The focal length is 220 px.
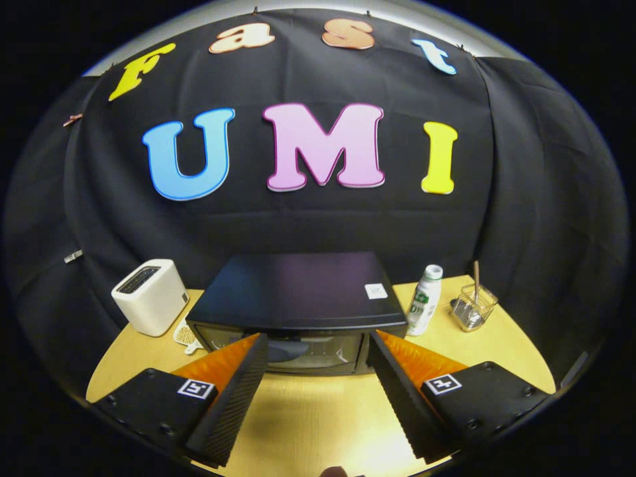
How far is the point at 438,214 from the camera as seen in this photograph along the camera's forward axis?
758 mm

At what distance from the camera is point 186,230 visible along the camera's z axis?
690 millimetres

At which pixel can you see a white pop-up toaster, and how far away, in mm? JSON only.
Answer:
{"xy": [150, 296], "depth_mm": 410}

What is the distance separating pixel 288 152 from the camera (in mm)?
631

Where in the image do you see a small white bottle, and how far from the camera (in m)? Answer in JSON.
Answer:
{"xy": [425, 299], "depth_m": 0.369}

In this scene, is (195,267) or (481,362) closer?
(481,362)

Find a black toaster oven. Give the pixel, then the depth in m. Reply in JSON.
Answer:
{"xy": [297, 291], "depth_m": 0.318}

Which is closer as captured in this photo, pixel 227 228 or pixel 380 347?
pixel 380 347

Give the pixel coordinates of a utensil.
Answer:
(473, 306)

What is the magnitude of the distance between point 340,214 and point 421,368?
0.663 m

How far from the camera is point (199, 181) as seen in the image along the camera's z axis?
24.94 inches

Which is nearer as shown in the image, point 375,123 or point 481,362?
point 481,362

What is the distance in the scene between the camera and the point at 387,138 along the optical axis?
639 millimetres

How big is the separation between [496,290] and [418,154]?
816 mm

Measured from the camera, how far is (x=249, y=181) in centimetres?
65.6

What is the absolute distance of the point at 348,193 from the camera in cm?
70.0

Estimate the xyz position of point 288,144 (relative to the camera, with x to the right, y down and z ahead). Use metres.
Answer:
(-0.093, -0.339, 0.621)

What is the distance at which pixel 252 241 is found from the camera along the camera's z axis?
0.733 meters

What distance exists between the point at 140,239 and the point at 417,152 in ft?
3.722

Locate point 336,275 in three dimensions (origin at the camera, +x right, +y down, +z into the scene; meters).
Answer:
(0.031, 0.071, 0.356)

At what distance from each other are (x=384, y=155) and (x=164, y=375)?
2.549 ft
